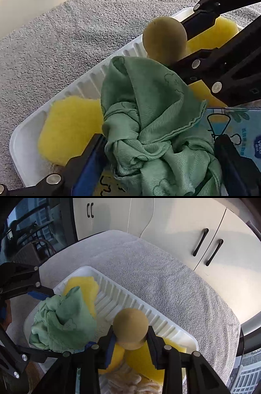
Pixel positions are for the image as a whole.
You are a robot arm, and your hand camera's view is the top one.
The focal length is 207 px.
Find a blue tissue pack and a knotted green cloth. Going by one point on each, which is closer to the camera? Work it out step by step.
Blue tissue pack: at (255, 136), depth ≈ 13.3 cm
Knotted green cloth: at (158, 140), depth ≈ 9.7 cm
Depths: 9.7 < 13.3
Answer: knotted green cloth
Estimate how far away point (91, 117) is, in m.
0.134
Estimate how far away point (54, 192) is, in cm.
6.6
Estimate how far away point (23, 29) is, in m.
0.305
